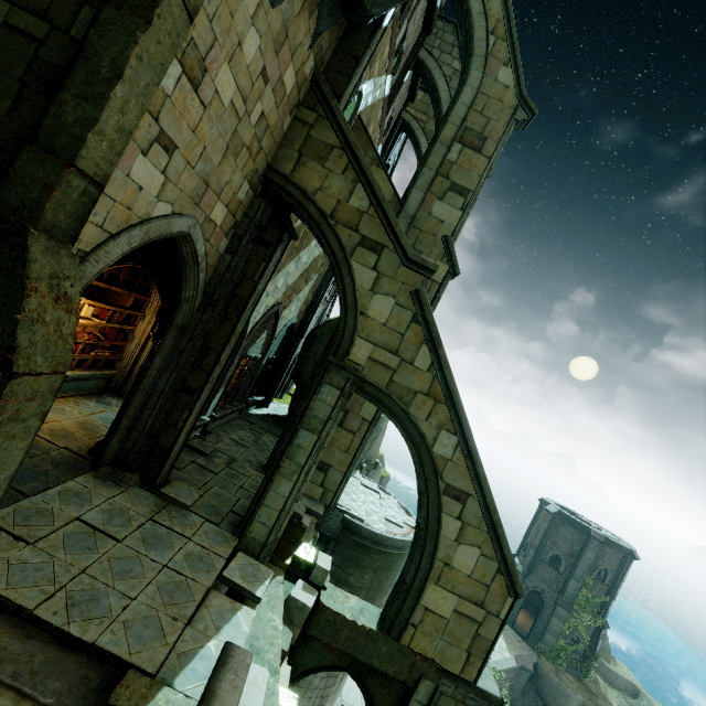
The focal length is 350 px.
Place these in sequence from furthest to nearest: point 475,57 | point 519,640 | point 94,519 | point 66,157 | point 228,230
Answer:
1. point 519,640
2. point 475,57
3. point 228,230
4. point 94,519
5. point 66,157

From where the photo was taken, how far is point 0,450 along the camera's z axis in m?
4.17

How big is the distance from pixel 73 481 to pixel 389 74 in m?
16.5

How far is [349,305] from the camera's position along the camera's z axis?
8.02 m

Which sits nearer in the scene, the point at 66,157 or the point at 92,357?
the point at 66,157

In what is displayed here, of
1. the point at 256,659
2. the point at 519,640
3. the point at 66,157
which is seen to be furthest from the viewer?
the point at 519,640

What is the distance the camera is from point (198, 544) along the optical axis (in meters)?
7.16

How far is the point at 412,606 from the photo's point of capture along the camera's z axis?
26.0 feet

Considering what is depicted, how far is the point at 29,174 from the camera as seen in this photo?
3951mm

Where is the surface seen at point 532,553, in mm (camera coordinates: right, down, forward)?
(14568, 16271, 28688)

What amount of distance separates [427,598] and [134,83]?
34.0 ft

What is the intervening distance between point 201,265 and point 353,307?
10.9ft

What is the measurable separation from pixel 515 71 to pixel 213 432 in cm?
1677

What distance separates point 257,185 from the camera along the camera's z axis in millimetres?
8125

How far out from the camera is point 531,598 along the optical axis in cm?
2769

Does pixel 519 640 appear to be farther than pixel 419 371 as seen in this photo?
Yes

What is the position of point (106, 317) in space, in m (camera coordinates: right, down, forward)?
(-7.43, -1.08, 10.63)

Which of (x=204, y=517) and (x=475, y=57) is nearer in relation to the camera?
(x=204, y=517)

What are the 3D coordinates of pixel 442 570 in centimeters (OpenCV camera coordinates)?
(201, 488, 791)

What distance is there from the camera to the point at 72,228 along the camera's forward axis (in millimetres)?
4375

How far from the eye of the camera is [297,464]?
7859 mm

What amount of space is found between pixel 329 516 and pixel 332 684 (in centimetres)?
642

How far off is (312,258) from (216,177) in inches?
389
